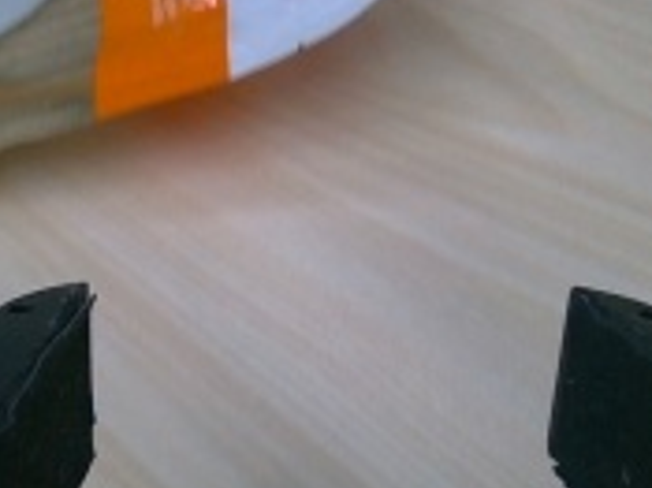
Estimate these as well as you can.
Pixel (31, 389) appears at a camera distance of 7.4 centimetres.
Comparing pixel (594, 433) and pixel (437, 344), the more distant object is pixel (437, 344).
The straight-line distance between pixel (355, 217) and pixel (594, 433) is 11.5 centimetres.
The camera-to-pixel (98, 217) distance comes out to 21.3 centimetres.
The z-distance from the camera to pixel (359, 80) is 23.4 centimetres.
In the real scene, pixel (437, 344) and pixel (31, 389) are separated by 11.6 centimetres, point to point.
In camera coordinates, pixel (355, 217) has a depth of 20.3 centimetres.
